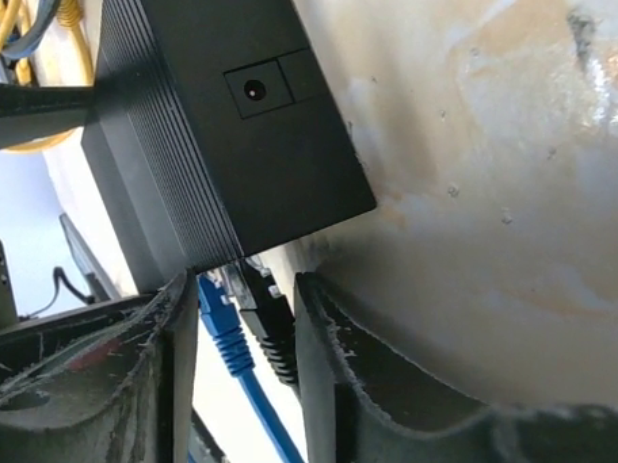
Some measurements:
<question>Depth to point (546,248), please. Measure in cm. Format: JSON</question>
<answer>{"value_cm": 8.0}</answer>
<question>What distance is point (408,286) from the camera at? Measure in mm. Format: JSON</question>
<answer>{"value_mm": 112}</answer>
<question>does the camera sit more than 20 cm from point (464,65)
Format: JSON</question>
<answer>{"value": false}</answer>
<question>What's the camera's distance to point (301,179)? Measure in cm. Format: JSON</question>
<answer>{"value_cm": 10.8}</answer>
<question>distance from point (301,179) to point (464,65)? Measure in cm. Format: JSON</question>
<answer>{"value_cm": 3.8}</answer>
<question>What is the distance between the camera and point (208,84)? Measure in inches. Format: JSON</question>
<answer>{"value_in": 4.1}</answer>
